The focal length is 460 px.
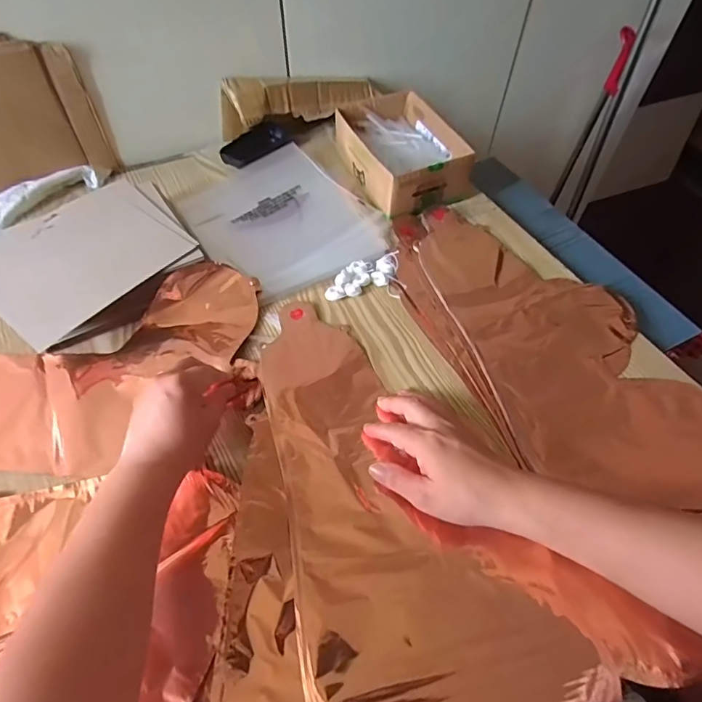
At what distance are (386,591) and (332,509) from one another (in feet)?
0.259

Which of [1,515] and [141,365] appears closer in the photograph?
[1,515]

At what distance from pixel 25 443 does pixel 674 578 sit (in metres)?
0.547

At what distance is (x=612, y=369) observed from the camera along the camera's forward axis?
49.2cm

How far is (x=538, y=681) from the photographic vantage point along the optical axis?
33.1 cm

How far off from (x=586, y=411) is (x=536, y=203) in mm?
363

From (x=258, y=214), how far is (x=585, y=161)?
960 mm

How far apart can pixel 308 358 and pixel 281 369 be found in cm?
3.1

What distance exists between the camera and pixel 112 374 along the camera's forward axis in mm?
476

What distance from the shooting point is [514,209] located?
686 mm

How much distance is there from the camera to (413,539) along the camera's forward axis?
38.3 cm

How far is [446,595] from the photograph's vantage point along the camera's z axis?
36.0 cm

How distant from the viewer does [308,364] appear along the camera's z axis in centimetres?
48.3

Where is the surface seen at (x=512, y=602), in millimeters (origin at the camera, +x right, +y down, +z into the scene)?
(129, 201, 361)

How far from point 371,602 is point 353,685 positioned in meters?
0.055

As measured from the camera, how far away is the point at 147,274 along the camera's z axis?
1.641 ft

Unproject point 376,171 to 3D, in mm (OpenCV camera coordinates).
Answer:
(33, -232, 598)

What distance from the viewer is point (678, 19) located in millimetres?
1029

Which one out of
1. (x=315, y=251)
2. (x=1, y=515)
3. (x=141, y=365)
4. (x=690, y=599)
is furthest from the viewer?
(x=315, y=251)

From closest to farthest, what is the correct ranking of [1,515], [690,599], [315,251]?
[690,599], [1,515], [315,251]

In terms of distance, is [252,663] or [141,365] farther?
[141,365]

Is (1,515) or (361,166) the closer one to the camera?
(1,515)

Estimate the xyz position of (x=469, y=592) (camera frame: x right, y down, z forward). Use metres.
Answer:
(0.095, 0.194, 0.362)
